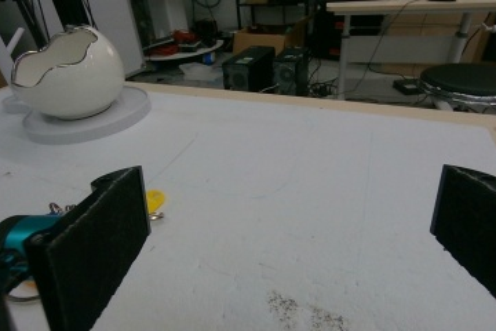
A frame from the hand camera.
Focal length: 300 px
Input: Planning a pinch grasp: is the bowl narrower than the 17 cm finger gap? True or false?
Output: True.
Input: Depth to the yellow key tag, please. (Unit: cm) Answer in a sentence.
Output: The camera is 27.3 cm from the yellow key tag.
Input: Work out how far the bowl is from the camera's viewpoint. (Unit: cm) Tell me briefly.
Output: 34.6 cm, roughly.
